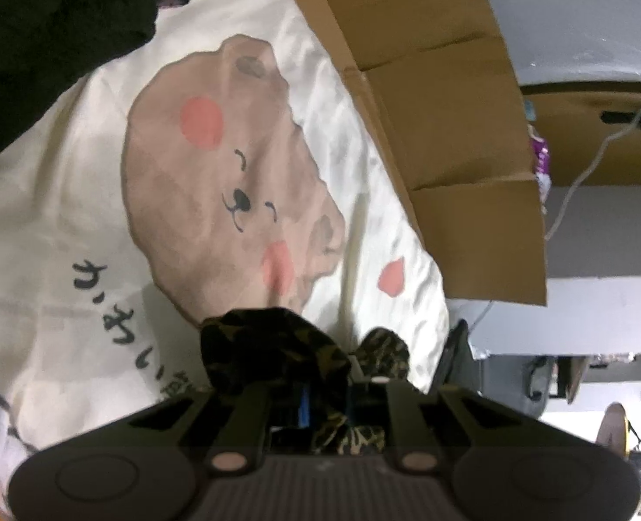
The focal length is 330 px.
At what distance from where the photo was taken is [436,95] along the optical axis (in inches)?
16.19

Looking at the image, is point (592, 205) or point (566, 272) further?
point (592, 205)

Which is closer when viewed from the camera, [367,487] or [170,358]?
[367,487]

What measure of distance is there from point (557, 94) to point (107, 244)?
85.2 centimetres

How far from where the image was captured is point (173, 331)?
0.559 ft

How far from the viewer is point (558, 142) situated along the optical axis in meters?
0.60

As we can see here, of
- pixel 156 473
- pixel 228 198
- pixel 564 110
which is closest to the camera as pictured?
pixel 156 473

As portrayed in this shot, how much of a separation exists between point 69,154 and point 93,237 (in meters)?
0.05

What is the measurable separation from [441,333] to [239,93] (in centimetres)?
49.3

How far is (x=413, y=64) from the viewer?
39.9 cm

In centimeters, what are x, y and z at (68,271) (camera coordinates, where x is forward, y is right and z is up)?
(12.3, -12.3, -0.3)

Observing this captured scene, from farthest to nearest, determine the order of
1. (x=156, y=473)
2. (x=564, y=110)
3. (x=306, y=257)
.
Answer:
(x=564, y=110)
(x=306, y=257)
(x=156, y=473)

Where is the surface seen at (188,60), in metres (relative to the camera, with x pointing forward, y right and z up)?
(0.182, -0.092, 0.142)

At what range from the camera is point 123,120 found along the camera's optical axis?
5.83 inches

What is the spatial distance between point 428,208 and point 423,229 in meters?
0.04

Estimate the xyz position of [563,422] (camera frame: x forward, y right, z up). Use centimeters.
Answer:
(156.1, 169.6, -108.0)

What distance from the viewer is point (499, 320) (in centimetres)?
59.6

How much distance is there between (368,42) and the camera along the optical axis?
40.8cm

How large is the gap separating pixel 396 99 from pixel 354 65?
8.3 centimetres

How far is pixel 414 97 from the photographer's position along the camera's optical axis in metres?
0.43

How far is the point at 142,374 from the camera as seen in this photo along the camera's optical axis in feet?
0.49

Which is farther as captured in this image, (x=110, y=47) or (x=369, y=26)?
(x=369, y=26)

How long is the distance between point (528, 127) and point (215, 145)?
41.6 centimetres
